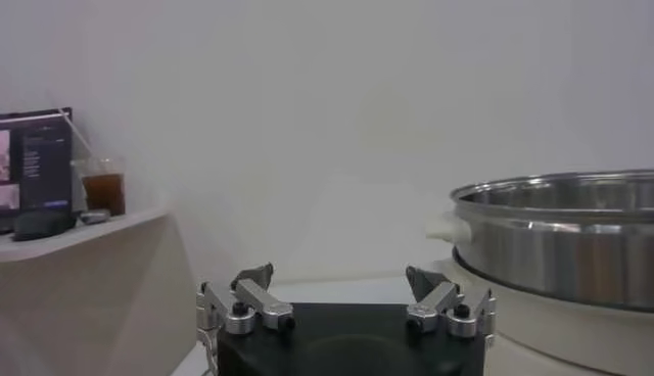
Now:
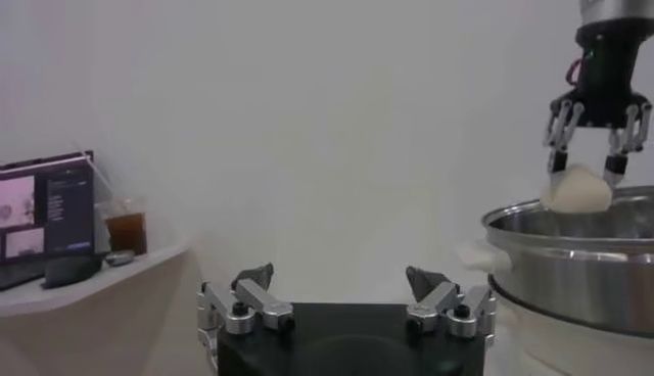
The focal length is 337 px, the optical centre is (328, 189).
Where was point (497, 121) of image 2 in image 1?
[483, 100]
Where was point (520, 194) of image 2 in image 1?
[500, 176]
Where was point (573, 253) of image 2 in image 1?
[532, 224]
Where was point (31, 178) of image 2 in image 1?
[6, 132]
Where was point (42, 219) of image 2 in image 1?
[17, 175]
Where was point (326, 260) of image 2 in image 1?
[305, 230]
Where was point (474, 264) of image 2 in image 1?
[435, 233]
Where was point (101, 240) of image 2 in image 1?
[78, 199]
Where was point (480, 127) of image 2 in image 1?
[466, 105]
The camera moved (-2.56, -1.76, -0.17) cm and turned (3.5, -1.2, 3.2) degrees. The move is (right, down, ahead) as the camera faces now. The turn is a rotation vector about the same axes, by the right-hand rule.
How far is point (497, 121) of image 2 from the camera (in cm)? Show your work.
Same point in image 1: (483, 100)
Lens distortion: small
With the camera's turn undone = (483, 100) rotated by (-3.5, 1.2, -3.2) degrees = (485, 112)
Disparity in x = 485 − 497 = -12 px
Pixels from centre = 485 − 328 = 157 px
Depth = (focal length × move right − pixels from centre × move ahead) / disparity = (337 × (-2.56) − 157 × (-0.17)) / (-12) = (-862.72 − (-26.69)) / (-12) = -836.03 / (-12) = 69.7 cm
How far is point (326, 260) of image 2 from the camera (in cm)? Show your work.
Same point in image 1: (305, 230)
Lens distortion: small
With the camera's turn undone = (305, 230) rotated by (-3.5, 1.2, -3.2) degrees = (315, 252)
Disparity in x = 315 − 326 = -11 px
Pixels from centre = 315 − 328 = -13 px
Depth = (focal length × move right − pixels from centre × move ahead) / disparity = (337 × (-2.56) − (-13) × (-0.17)) / (-11) = (-862.72 − 2.21) / (-11) = -864.93 / (-11) = 78.6 cm
